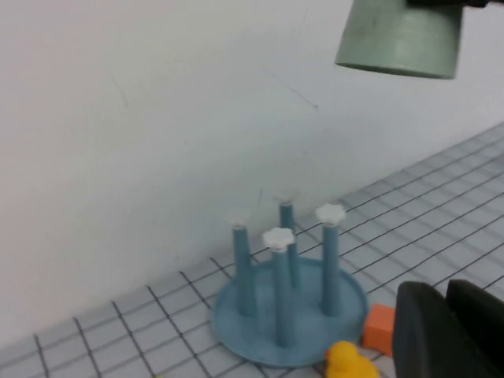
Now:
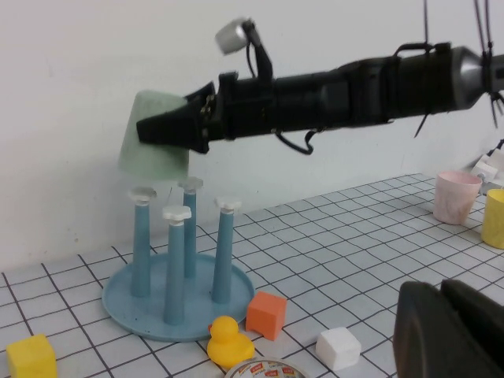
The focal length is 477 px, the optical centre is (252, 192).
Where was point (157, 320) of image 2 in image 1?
[269, 343]
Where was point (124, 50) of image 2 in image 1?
[194, 60]
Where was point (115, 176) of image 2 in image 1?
[203, 189]
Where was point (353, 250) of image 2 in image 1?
[470, 230]
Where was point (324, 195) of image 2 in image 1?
[423, 162]
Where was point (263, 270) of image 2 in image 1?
[372, 268]
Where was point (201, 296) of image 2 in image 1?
[311, 309]
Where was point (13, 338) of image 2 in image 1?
[134, 377]
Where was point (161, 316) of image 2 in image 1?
[273, 338]
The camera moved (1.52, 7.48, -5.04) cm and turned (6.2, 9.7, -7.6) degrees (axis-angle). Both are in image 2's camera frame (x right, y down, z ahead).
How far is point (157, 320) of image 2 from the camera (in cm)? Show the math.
Match in image 1: (269, 343)
Lens distortion: small
With the camera's turn undone = (269, 343) rotated by (-6.2, -9.7, 7.6) degrees = (162, 400)
Disparity in y = 400 - 320 = 80 px
Pixels from centre = 400 - 192 = 208 px
Depth = (focal length · move down - pixels from centre · move ahead) / disparity = (477 · 7.48 - 208 · (-5.04)) / 80 = (3567.96 - (-1048.32)) / 80 = 4616.28 / 80 = 57.7 cm
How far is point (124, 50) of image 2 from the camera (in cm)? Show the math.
Match in image 1: (194, 60)
Lens distortion: small
With the camera's turn undone = (194, 60) rotated by (-6.2, -9.7, 7.6) degrees = (127, 99)
Disparity in y = 99 - 50 = 49 px
Pixels from centre = 99 - 192 = -93 px
Depth = (focal length · move down - pixels from centre · move ahead) / disparity = (477 · 7.48 - (-93) · (-5.04)) / 49 = (3567.96 - 468.72) / 49 = 3099.24 / 49 = 63.2 cm
